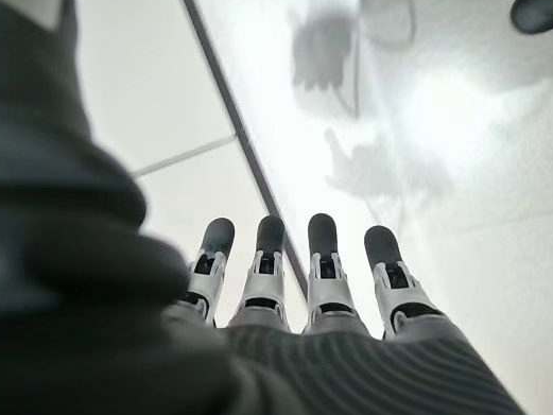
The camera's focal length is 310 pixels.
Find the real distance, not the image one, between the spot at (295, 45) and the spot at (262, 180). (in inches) 9.0
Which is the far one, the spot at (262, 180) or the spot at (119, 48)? spot at (262, 180)
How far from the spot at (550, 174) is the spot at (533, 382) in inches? 16.6
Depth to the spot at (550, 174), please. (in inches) 19.2
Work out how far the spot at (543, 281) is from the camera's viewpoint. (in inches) 21.2
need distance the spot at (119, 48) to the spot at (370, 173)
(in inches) 16.6
